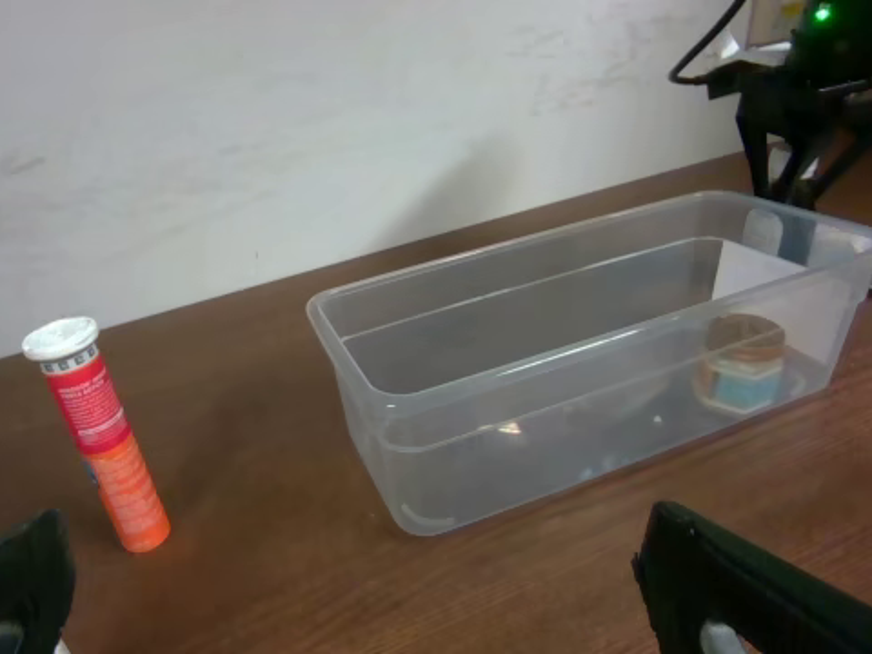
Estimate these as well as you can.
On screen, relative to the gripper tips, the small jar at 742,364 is higher.
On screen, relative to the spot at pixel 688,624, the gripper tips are higher.
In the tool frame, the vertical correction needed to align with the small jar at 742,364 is 4 inches down.
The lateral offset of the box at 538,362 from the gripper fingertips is 3 inches to the right.
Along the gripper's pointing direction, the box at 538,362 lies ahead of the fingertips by 7 inches.
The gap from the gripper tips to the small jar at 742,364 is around 13 inches.
